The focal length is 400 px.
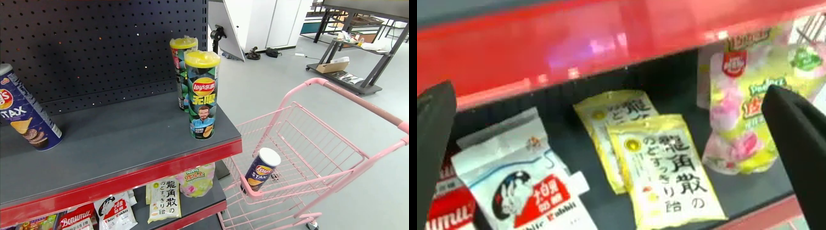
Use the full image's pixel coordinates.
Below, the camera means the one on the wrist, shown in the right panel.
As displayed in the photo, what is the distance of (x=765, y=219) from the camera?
0.623m

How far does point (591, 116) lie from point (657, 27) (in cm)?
45.7

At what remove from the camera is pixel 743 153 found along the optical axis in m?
0.602

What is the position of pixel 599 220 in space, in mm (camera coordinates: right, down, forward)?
(-33, 149, 562)

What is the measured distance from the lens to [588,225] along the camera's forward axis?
53.6 centimetres

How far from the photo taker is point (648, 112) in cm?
68.4

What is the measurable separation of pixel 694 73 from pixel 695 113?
97 millimetres

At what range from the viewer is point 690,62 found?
73.9cm

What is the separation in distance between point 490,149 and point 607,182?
17.9cm

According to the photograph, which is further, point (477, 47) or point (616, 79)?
point (616, 79)

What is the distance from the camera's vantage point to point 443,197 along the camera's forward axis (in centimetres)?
51.5

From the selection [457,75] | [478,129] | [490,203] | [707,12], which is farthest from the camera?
[478,129]

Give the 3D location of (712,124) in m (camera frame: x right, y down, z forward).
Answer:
(0.127, 0.014, 0.583)

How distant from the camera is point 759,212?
60.9 centimetres

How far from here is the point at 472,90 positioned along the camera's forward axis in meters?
0.189

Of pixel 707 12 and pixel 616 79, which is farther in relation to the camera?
pixel 616 79

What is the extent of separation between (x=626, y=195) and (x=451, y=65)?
1.450 ft
